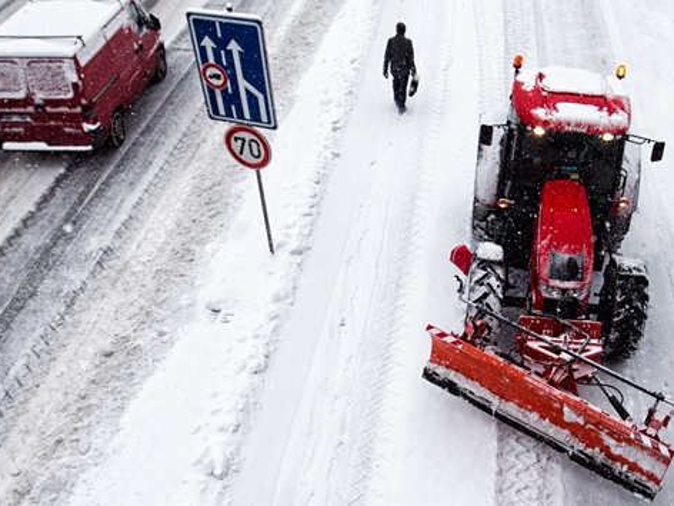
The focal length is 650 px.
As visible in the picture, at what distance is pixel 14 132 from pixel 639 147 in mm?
8953

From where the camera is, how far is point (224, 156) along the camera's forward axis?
10.5 metres

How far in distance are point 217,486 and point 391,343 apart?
7.94ft

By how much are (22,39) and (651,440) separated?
9649 mm

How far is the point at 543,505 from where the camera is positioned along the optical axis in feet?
19.2

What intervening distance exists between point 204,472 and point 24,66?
260 inches

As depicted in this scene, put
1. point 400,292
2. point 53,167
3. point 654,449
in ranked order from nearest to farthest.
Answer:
point 654,449, point 400,292, point 53,167

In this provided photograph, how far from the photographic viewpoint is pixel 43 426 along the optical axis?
264 inches

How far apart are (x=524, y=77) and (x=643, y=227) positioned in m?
2.90

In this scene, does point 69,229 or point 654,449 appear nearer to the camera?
point 654,449

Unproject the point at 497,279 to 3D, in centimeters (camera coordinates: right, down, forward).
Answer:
(169, 28, 679)

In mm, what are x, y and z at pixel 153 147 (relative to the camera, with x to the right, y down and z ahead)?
(-2972, -1704, 10728)

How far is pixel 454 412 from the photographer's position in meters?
6.62

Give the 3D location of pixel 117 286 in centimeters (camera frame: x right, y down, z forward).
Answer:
(-273, 42, 828)

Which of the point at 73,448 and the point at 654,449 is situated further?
the point at 73,448

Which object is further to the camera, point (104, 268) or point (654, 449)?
point (104, 268)

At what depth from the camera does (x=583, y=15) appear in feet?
46.2

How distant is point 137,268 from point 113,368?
1667 mm

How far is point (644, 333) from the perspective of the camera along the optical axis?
291 inches

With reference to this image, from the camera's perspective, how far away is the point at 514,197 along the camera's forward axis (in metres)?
7.47

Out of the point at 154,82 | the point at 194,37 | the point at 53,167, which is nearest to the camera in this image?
the point at 194,37

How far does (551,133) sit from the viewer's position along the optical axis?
6987 mm

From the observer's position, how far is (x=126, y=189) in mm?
9874
